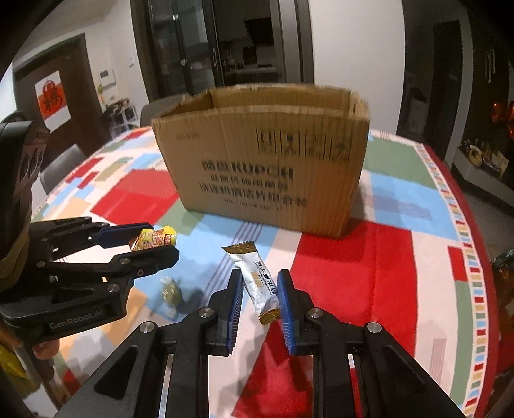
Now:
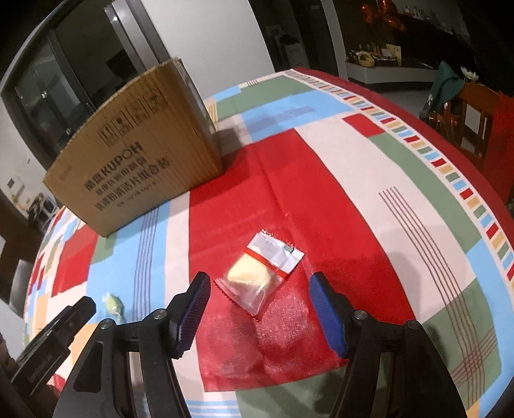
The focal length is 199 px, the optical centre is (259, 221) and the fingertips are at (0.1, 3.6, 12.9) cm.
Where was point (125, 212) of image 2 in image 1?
[227, 208]
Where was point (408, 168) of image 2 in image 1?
[461, 328]
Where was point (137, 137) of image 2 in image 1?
[295, 165]
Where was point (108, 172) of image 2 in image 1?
[238, 170]
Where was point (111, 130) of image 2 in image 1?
[274, 140]
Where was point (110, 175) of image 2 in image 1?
[239, 174]
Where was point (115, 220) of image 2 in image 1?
[210, 206]
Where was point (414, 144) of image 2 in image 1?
[477, 306]
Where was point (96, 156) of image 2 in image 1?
[236, 148]
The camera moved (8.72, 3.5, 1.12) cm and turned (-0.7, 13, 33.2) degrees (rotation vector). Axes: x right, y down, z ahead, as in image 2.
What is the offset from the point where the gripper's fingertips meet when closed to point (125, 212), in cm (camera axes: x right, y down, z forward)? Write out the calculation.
In image 1: (227, 208)
Lens distortion: too large to triangulate
Estimated depth ≈ 22.9 cm
Right of the camera ≈ -18.6 cm
Down from the camera ≈ -1.3 cm
From the fingertips = (right, down, depth) - fingertips = (-18.6, -1.3, 22.9) - (0.1, 3.6, 12.9) = (-18.7, -4.9, 10.0) cm
Between the fingers? no
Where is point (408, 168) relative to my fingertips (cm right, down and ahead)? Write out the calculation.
In image 1: (461, 328)
Lens distortion: large, but it has little effect on this depth
Corrected for the turn = (461, 328) rotated by (0.7, -13, -33.2) degrees = (405, 213)
Shift in y = 213 - 168 = 45 px
Pixels from centre = 213 - 221 = -8 px
Depth = (focal length * move down - pixels from centre * move ahead) / shift = (199 * 3.5 - (-8) * 1.12) / 45 = (696.5 - (-8.96)) / 45 = 705.46 / 45 = 15.7 cm
Right of the camera ≈ 15.3 cm
Down from the camera ≈ -5.4 cm
From the fingertips = (right, down, depth) - fingertips = (15.3, -5.4, 15.7) - (0.1, 3.6, 12.9) = (15.2, -9.0, 2.8) cm
Between the fingers? no
